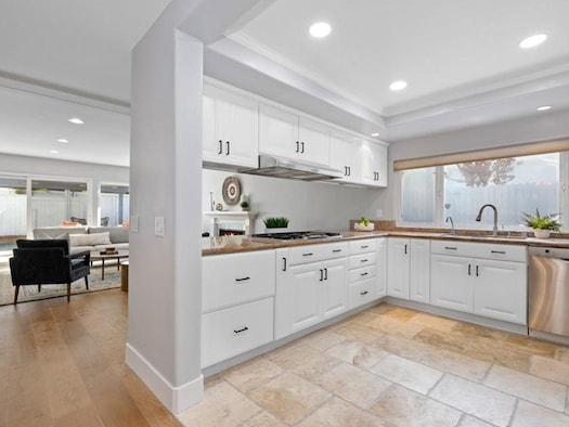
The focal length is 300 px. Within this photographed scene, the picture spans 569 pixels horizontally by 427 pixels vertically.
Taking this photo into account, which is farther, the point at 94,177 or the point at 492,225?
the point at 94,177

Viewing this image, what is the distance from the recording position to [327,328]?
2.99 metres

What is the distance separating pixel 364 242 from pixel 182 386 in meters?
2.36

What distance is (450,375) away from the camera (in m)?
2.15

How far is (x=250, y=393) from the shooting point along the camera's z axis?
1893 mm

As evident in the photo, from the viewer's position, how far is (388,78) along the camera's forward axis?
2.74m

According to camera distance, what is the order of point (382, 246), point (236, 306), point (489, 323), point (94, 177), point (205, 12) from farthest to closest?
1. point (94, 177)
2. point (382, 246)
3. point (489, 323)
4. point (236, 306)
5. point (205, 12)

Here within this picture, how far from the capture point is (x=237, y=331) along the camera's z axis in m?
2.16

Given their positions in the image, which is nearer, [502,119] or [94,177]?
[502,119]

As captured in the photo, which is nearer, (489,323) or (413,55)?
(413,55)

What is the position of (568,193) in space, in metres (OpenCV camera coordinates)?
(2.92, -0.21, 3.18)

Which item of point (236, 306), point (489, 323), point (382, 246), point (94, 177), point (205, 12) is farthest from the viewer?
point (94, 177)

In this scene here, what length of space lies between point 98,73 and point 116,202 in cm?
622

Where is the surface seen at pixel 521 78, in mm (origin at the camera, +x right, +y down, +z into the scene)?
(2043, -1164, 2656)

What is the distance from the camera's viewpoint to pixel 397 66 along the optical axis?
2529 mm

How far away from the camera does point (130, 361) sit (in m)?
2.18

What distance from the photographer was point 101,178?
24.3 ft

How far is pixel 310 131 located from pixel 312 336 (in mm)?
2033

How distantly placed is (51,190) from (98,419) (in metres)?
6.95

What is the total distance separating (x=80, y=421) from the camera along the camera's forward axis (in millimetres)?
1616

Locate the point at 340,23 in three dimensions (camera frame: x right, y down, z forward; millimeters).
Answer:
(362, -1233, 1963)

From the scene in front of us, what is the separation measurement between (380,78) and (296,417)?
107 inches

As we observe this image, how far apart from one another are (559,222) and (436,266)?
1279 mm
